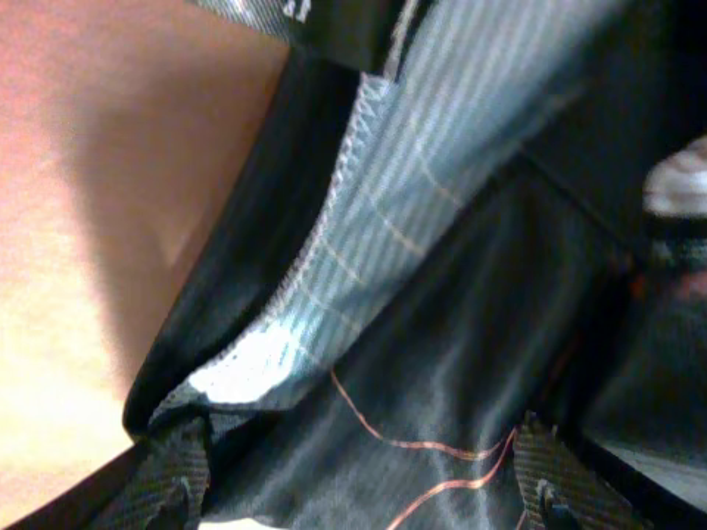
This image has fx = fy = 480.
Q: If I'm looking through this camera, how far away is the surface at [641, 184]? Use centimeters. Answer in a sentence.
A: From where the picture was taken, the surface at [641, 184] is about 9.6 centimeters away.
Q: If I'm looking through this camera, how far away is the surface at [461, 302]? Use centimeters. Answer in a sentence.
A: From where the picture was taken, the surface at [461, 302] is about 9.9 centimeters away.
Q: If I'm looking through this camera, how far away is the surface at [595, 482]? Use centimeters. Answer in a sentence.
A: From where the picture was taken, the surface at [595, 482] is about 6.5 centimeters away.
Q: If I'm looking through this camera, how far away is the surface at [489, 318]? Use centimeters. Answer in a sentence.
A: From where the picture was taken, the surface at [489, 318] is about 9.9 centimeters away.
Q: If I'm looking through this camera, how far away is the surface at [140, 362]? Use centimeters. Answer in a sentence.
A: From where the picture was taken, the surface at [140, 362] is about 9.0 centimeters away.
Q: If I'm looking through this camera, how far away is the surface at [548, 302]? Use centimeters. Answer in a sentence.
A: From where the picture was taken, the surface at [548, 302] is about 9.9 centimeters away.
